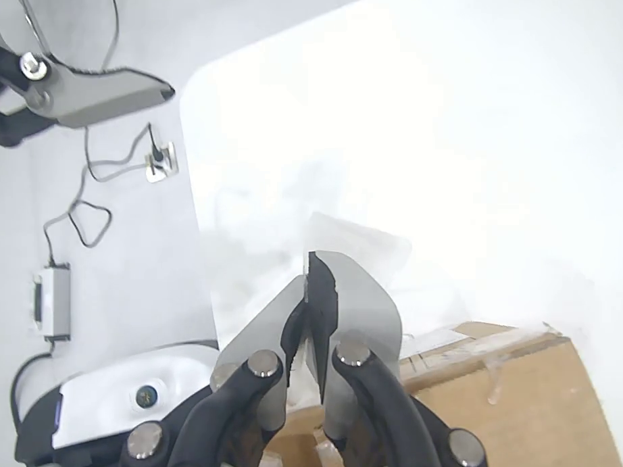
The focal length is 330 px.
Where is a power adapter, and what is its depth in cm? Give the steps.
Position in the image: (54, 305)
Endpoints: (51, 343), (52, 265)
Size in the image = √((52 − 51)² + (343 − 265)²) = 78 px
True size ≈ 27.6 cm
Depth = focal length × true size / size in the image = 330 × 27.6 / 78 = 116.8 cm
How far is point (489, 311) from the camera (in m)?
0.281
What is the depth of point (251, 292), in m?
0.340
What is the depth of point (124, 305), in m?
1.107
